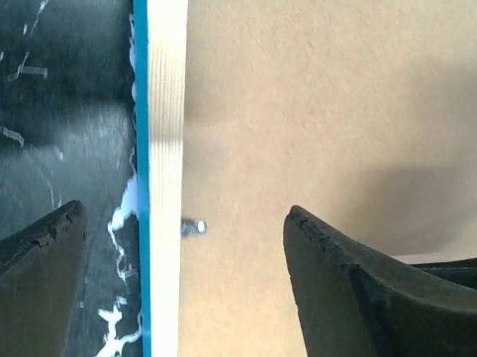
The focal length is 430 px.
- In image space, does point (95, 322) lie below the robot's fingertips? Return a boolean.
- true
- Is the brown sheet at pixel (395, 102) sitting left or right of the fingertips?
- right
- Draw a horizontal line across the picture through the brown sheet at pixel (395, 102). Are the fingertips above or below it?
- below
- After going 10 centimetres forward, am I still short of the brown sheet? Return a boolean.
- false
